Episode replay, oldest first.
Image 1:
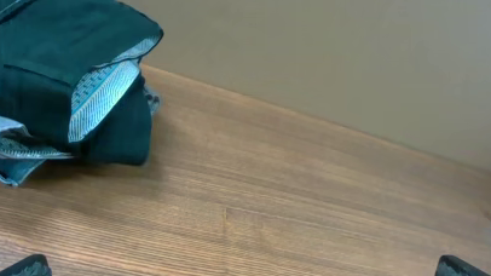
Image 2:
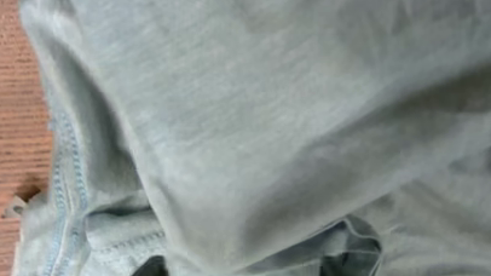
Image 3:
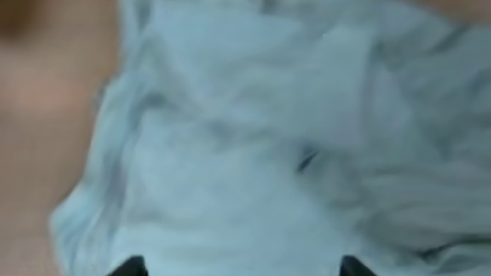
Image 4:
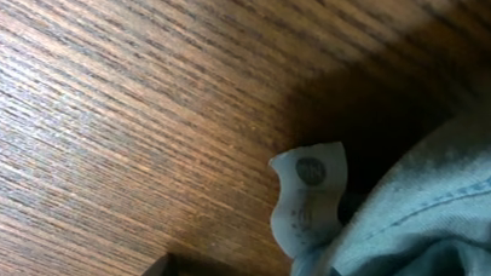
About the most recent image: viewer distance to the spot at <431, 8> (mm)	69
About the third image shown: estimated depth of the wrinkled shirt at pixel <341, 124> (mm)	260
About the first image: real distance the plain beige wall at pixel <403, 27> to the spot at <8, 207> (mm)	551
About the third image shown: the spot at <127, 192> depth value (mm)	263
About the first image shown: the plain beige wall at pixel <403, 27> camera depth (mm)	585
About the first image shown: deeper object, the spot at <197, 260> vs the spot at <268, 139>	spot at <268, 139>
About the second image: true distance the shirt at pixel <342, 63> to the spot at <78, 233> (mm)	121
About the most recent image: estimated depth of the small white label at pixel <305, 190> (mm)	83
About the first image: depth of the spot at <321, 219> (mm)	428
